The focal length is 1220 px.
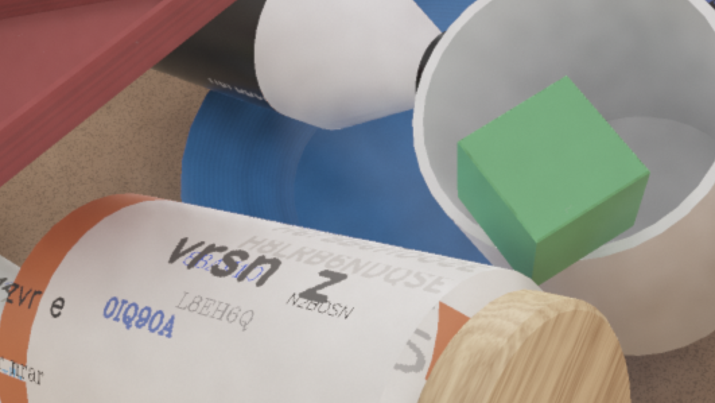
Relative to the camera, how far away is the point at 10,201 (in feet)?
1.762

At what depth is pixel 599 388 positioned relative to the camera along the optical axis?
283 mm

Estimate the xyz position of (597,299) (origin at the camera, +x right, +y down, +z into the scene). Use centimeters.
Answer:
(6.9, 2.8, 35.7)

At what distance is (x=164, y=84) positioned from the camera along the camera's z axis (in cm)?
57.1

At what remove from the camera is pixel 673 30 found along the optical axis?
0.366m

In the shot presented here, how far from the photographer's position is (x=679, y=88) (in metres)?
0.410

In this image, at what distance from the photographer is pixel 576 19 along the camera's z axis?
37.9cm

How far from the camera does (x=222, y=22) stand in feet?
1.443

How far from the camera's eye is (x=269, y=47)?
1.400 feet

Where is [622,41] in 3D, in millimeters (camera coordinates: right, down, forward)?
(83, -50, 390)

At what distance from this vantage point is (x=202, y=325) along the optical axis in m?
0.285
